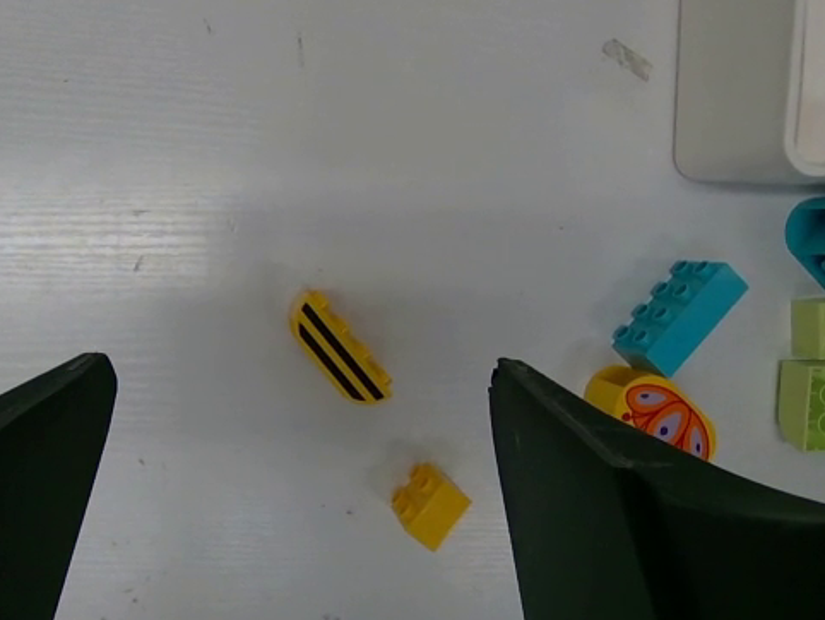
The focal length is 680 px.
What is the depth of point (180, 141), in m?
0.328
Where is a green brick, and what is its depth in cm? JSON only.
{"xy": [819, 393], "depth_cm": 36.0}
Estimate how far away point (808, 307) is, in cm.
36.7
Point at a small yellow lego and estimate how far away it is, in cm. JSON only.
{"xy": [430, 504], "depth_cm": 32.6}
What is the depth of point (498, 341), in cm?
35.6
